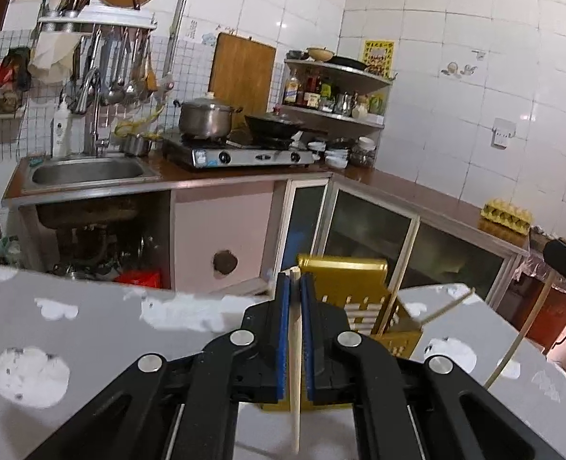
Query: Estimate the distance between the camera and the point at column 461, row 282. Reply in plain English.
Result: I'd estimate 119.5cm.
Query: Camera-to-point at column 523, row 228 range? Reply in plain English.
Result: Roughly 111.1cm.
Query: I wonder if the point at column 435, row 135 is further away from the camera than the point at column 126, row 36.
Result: yes
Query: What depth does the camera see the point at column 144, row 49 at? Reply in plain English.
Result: It's 109.3cm away.
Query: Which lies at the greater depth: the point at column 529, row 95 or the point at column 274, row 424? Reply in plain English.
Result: The point at column 529, row 95, it's more distant.
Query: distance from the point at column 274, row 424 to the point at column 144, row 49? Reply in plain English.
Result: Around 149.0cm, point to point.
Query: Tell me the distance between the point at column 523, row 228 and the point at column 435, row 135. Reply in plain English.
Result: Just about 83.7cm.
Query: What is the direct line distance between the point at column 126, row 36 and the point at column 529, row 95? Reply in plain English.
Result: Just about 216.9cm.
